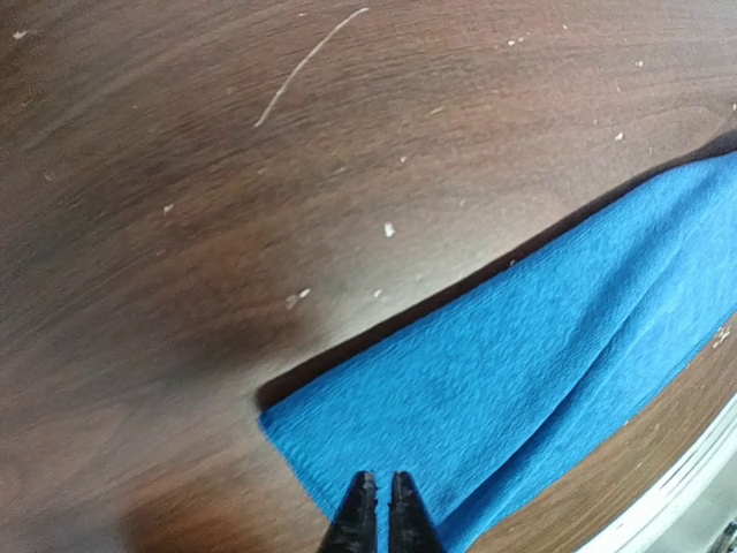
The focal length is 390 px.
The spot at pixel (475,176) is how far from the camera, in centimeters? Round it.

13 centimeters

Is the spot at pixel (704,233) farther from the camera than the spot at pixel (290,336), or is it the other way around?

The spot at pixel (704,233)

Compute the depth of the spot at pixel (382,311) in camera coordinates. [centimeters] Round it.

13 centimeters

